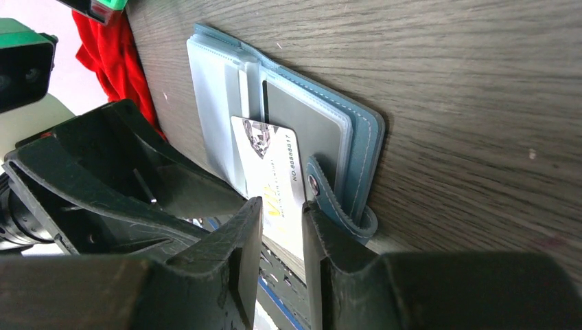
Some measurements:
Tell me the distance from the camera to the crumpled red cloth at x=113, y=55. In inches, please. Somewhere near 16.3 inches.
Measure the flat greyish card at x=302, y=130 to the crumpled red cloth at x=113, y=55, straight line. In inches, please. I'd say 16.0 inches.
From the camera's point of view, is the flat greyish card at x=302, y=130 more than 3 inches away? (Y/N) Y
How much farther away does the point at x=144, y=14 sit than the point at x=166, y=168 (inches)? Depth difference is 4.3 inches.
How far into the scene is the point at x=108, y=172, counting from the camera (inches)? Roughly 7.9 inches from the viewpoint.
Along the viewing direction, how far away is the point at x=163, y=64 (inches)? The point at x=163, y=64 sits about 12.9 inches away.
Give me the depth of the point at x=425, y=183. In inches, please. The depth is 3.7 inches.
